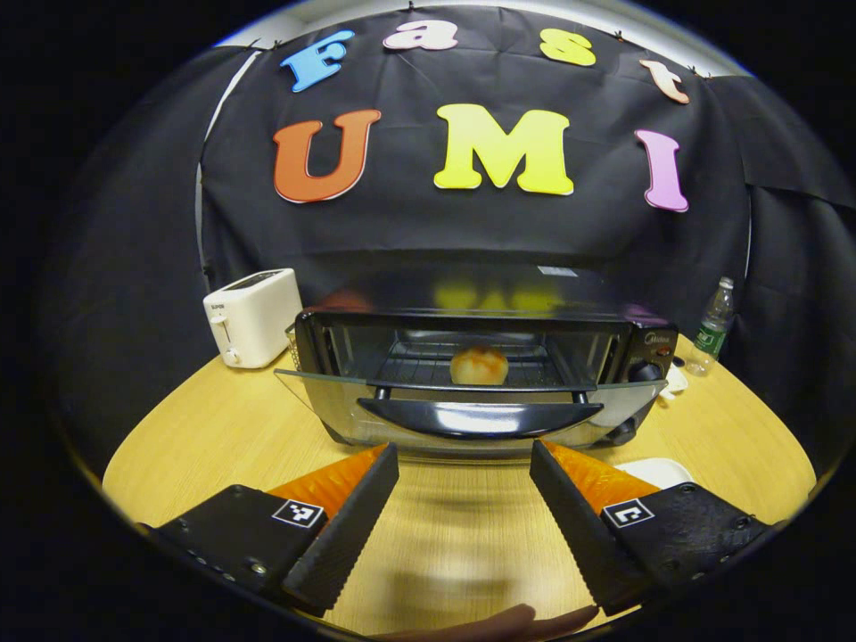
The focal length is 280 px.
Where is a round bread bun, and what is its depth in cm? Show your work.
Position in the image: (478, 368)
Edges: (450, 365), (507, 365)
Apparent size = 507 − 450 = 57 px
Physical size ≈ 6.4 cm
Depth = focal length × physical size / apparent size = 280 × 6.4 / 57 = 31.4 cm
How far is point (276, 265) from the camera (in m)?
0.620
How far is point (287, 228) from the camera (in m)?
0.586
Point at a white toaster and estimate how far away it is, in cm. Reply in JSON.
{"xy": [252, 308], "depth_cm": 37.2}
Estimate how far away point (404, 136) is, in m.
0.529
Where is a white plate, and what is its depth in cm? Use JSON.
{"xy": [661, 471], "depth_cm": 23.3}
